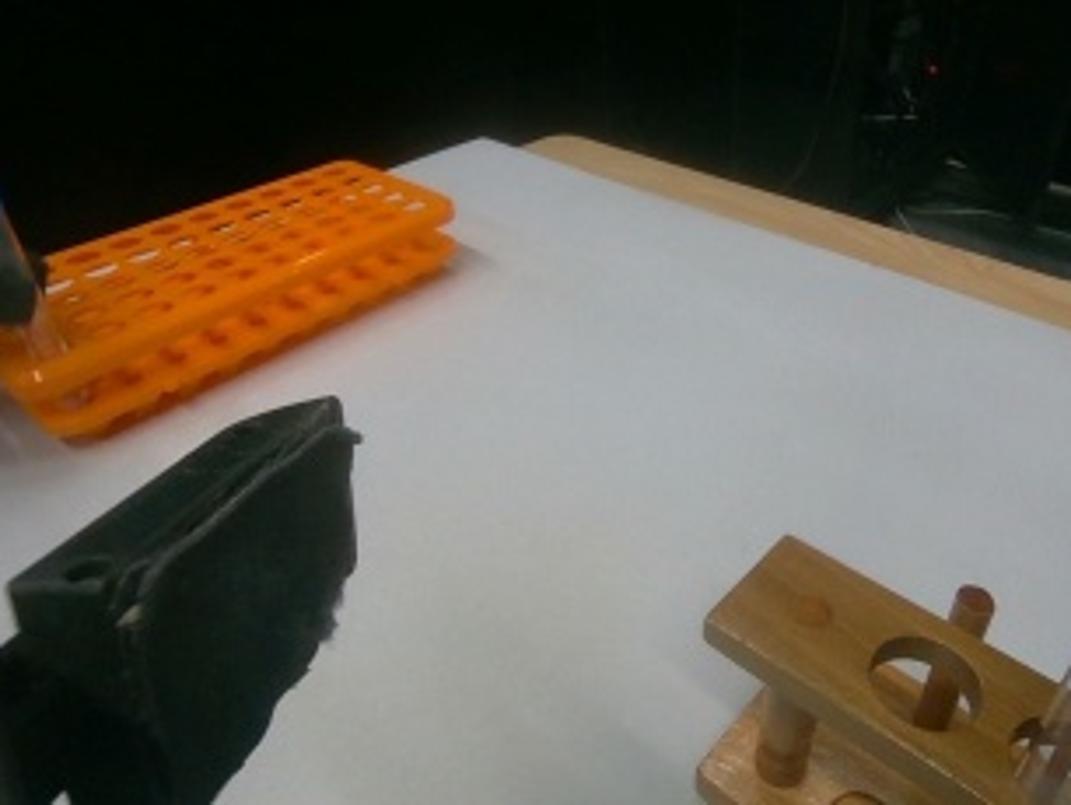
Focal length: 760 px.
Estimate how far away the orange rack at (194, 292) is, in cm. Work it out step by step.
Physical size ≈ 24.1 cm
Opposite edges: (2, 381), (421, 185)
Size in the image = √((421 - 2)² + (381 - 185)²) = 463 px
Depth = focal length × physical size / size in the image = 760 × 24.1 / 463 = 39.6 cm
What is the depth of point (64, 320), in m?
0.364
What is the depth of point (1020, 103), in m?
1.675
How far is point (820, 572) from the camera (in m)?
0.183
